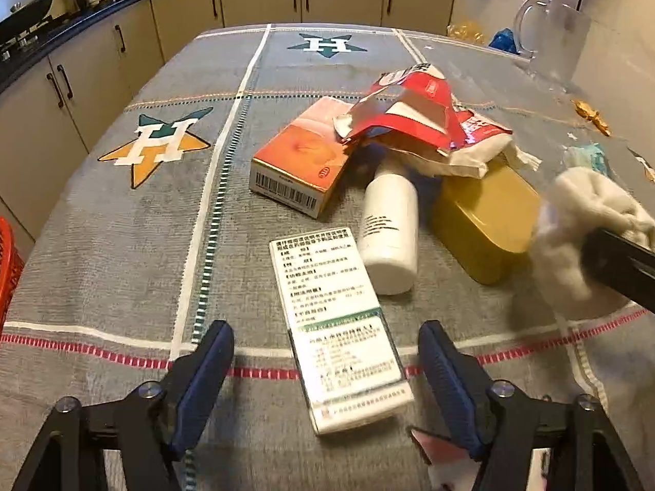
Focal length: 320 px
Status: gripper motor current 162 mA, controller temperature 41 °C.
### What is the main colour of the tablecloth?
Grey

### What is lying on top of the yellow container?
A crumpled red and white wrapper is lying on top of the yellow container.

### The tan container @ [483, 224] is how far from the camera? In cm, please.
14.7 cm

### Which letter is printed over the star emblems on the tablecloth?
The letter H

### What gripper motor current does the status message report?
The reported gripper motor current is 162 mA.

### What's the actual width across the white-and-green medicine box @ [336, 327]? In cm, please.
3.4 cm

